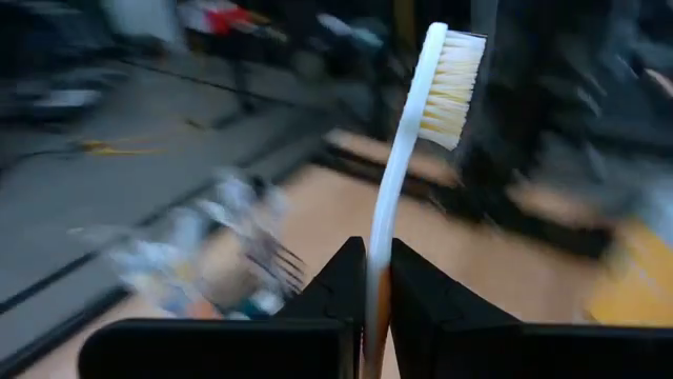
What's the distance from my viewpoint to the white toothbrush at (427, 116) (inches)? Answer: About 3.3 inches from the camera.
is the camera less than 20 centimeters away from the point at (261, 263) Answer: no
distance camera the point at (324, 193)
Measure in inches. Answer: The camera is 28.2 inches from the point at (324, 193).
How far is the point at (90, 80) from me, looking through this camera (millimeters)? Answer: The camera is 3748 millimeters from the point at (90, 80).
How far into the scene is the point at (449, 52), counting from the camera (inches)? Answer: Somewhere near 3.3 inches.
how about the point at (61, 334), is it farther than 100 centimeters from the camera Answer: no
